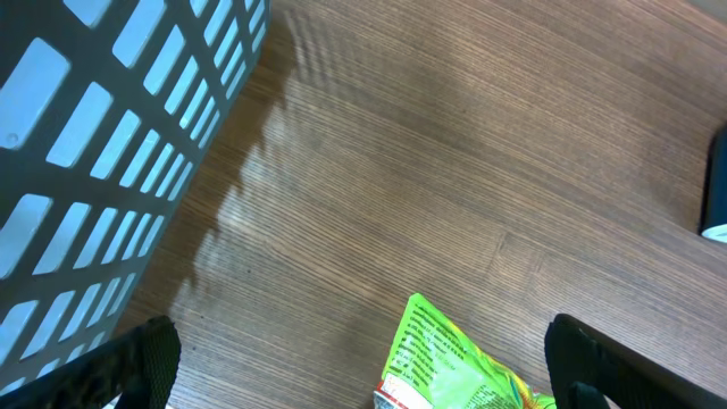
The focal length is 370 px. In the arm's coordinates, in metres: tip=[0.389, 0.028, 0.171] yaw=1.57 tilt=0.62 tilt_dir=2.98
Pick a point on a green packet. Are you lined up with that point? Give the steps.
Green packet: at (440, 374)
Spot straight below the gripper: (334, 289)
Error right in the picture ≈ 0.072 m
Error up in the picture ≈ -0.055 m
Picture right, in the arm's axes = (cos(yaw), sin(yaw)) = (cos(1.57), sin(1.57)) = (0.001, 1.000)
Picture up, in the arm's axes = (-sin(yaw), cos(yaw)) = (-1.000, 0.001)
Move = error right × picture right + error up × picture up = 0.072 × (0.001, 1.000) + (-0.055) × (-1.000, 0.001) = (0.055, 0.072) m
New position = tip + move = (0.389, 0.028) + (0.055, 0.072) = (0.444, 0.100) m
Length of the move = √(0.055² + 0.072²) = 0.091 m
Lined up (within 0.02 m)? 0.091 ≥ 0.02, so no
